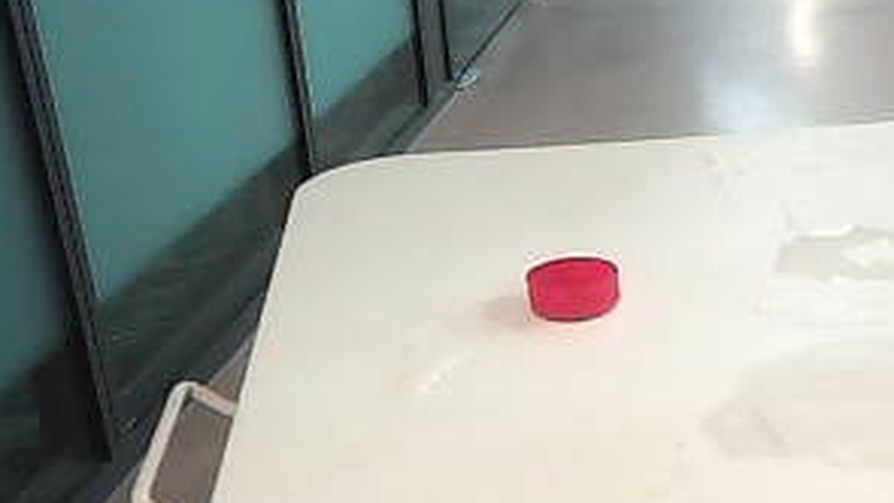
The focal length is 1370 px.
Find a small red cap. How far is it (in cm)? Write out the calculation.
Position in the image: (574, 289)
Edges: (528, 287), (616, 287)
Size in pixels = 616 − 528 = 88 px
True size ≈ 3.1 cm
Depth = focal length × true size / size in pixels = 1370 × 3.1 / 88 = 48.3 cm
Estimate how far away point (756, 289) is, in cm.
48.9
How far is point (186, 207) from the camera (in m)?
2.33
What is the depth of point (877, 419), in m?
0.39
